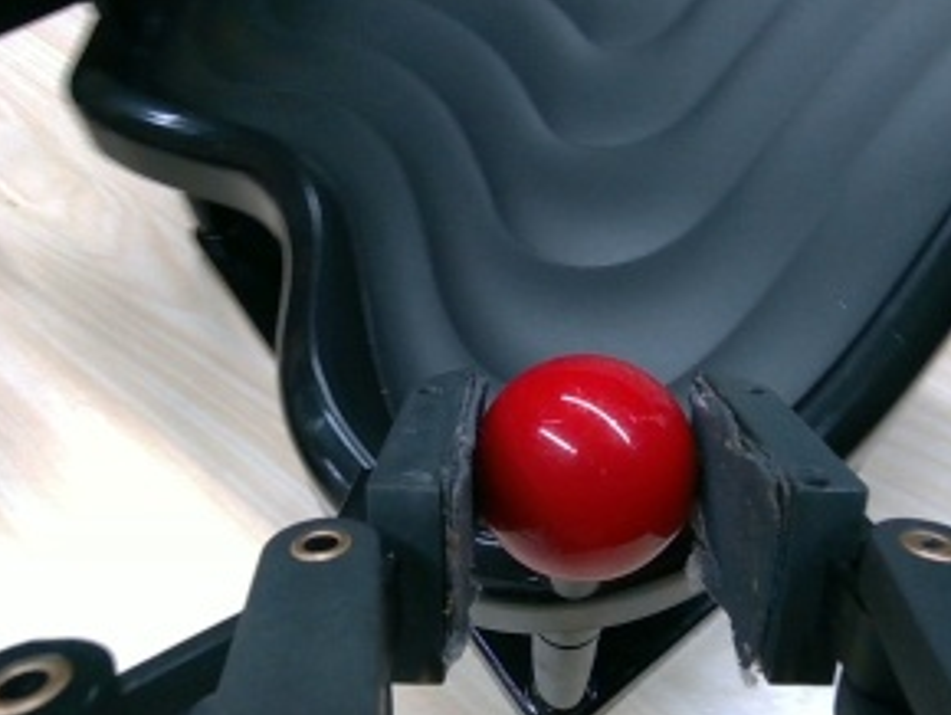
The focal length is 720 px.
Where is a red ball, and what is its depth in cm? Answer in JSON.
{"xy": [585, 444], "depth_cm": 9.2}
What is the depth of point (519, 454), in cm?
9.3
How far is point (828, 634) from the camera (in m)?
0.08
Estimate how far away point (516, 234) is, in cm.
18.6
